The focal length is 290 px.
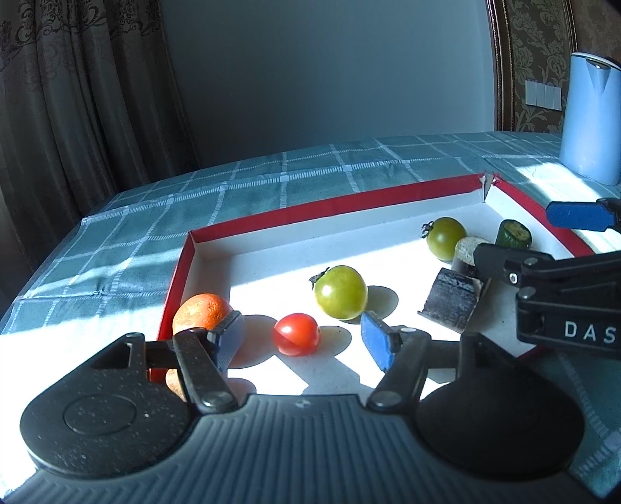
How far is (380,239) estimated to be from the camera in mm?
252

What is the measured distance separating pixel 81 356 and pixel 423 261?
299mm

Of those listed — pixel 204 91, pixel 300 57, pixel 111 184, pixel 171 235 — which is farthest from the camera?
pixel 204 91

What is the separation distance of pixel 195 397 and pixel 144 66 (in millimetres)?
1198

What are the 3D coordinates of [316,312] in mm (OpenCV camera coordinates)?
(9, 46, 195)

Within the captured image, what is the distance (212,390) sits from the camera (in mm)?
64

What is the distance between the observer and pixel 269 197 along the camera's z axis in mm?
366

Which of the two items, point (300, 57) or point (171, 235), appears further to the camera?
point (300, 57)

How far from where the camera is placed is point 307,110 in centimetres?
101.4

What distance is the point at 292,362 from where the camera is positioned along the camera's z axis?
0.165m

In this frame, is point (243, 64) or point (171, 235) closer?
point (171, 235)

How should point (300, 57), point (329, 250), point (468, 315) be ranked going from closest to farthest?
point (468, 315) → point (329, 250) → point (300, 57)

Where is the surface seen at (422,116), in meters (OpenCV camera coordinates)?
(0.442, -0.475, 0.922)

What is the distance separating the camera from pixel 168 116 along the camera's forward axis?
1.027 m

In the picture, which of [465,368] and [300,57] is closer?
[465,368]

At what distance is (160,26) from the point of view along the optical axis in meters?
0.836

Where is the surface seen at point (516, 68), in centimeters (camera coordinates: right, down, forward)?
(72.0, -59.7, 63.2)

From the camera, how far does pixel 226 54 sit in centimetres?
92.4

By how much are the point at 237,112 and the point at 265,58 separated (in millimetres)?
252

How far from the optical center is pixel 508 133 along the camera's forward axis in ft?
1.735

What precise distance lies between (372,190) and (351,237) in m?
0.047

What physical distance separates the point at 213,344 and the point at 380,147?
0.474 meters

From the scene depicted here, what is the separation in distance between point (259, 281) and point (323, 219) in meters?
0.081
